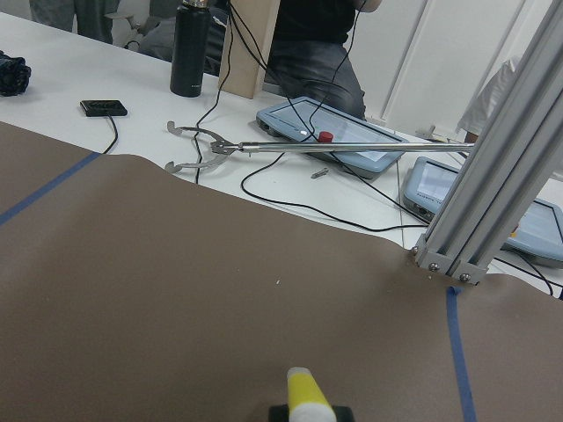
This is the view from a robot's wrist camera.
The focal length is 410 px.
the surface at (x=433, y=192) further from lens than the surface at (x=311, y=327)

yes

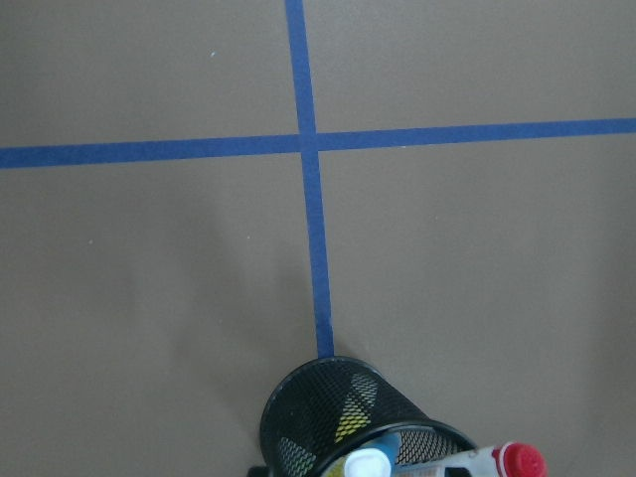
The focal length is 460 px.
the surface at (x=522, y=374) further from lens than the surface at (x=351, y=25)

yes

